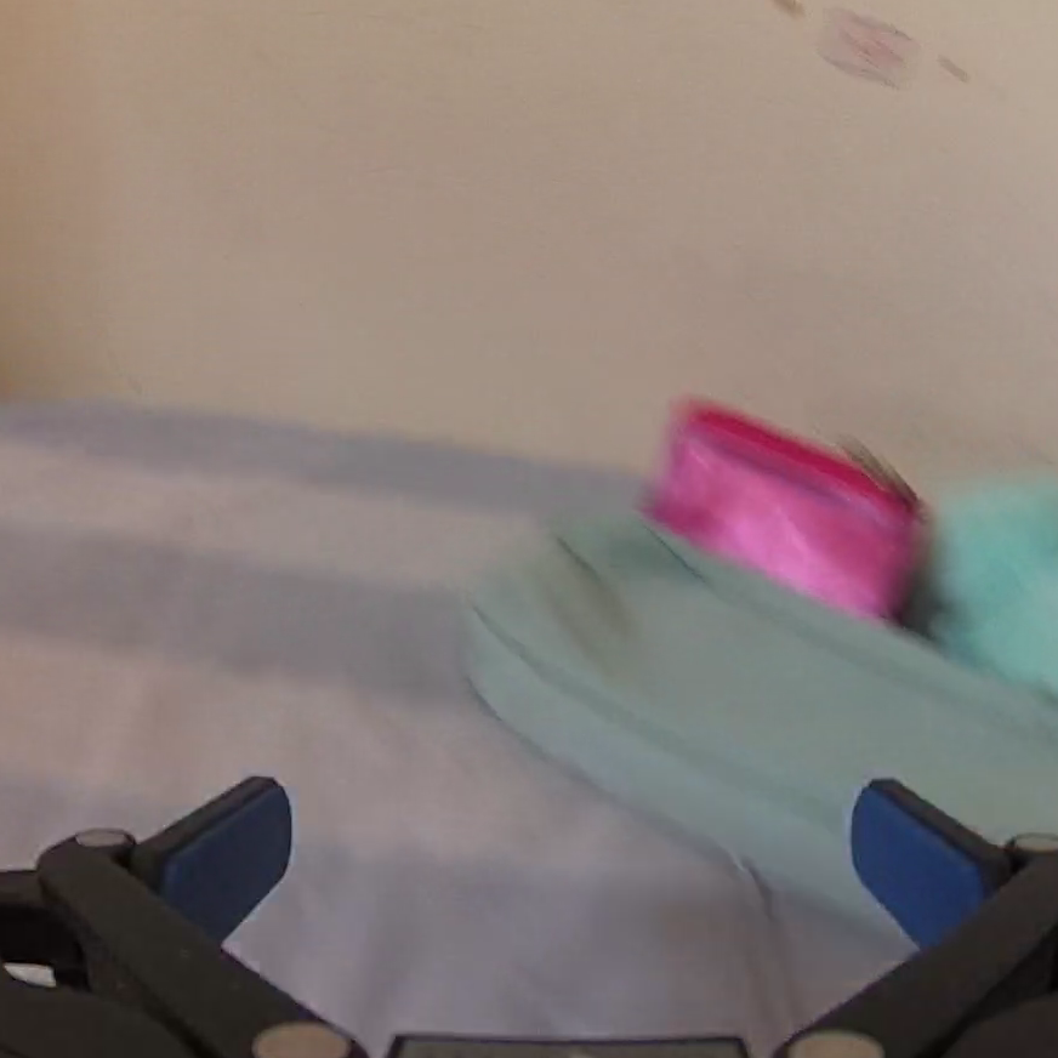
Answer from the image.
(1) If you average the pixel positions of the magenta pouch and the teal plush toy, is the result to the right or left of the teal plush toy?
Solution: left
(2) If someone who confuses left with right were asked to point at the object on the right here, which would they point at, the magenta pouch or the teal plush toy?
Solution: the magenta pouch
